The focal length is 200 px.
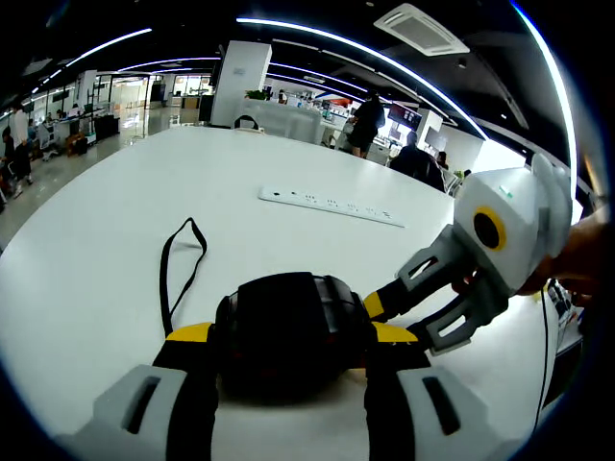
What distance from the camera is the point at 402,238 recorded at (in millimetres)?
336

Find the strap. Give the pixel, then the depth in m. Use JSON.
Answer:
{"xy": [179, 270], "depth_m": 0.169}

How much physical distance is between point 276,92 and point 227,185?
6348 millimetres

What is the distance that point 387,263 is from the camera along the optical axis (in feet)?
0.862

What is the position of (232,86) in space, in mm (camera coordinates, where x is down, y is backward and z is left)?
(-3534, -3827, 1645)

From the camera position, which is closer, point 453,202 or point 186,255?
point 186,255

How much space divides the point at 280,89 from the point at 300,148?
5.967m

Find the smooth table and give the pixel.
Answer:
(115,210)

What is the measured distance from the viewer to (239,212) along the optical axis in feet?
0.894

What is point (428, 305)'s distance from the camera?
0.691 ft

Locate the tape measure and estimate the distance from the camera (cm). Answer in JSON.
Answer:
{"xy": [288, 317], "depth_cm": 7.6}

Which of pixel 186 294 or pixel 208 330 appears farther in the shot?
pixel 186 294

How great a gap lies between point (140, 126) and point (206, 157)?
5.227 m

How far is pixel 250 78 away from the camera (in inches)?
148.77

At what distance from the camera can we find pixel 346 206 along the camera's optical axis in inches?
14.86

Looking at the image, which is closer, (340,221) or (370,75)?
(340,221)

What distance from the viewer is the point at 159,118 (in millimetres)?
3731

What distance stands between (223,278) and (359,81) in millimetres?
6979

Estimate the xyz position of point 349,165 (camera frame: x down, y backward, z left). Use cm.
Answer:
(-23.2, -67.5, -17.7)

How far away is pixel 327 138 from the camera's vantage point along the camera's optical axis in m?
3.371
